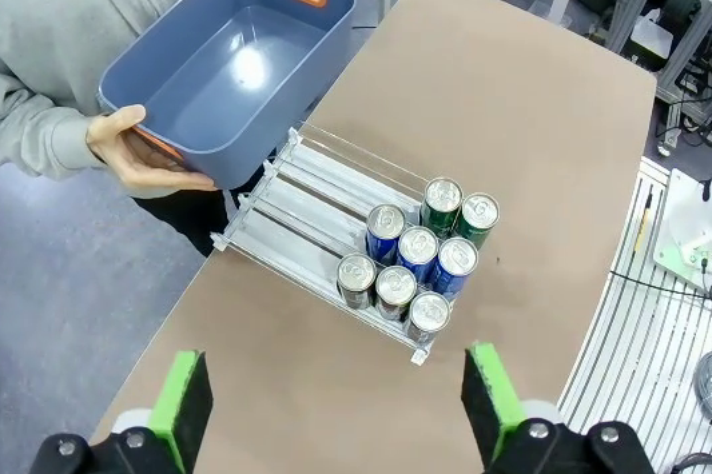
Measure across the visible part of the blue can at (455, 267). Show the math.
True size ≈ 4.5 cm
Opposite edges: (438, 257), (468, 276)
Apparent size = √((468 - 438)² + (276 - 257)²) = 36 px
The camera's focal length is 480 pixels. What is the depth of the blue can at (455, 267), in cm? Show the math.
Depth = focal length × true size / apparent size = 480 × 4.5 / 36 = 60.0 cm
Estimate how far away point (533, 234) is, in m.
0.75
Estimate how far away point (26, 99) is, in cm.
54.1
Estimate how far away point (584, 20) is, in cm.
216.1
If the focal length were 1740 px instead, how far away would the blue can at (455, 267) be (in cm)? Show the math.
Depth = focal length × true size / apparent size = 1740 × 4.5 / 36 = 217.5 cm
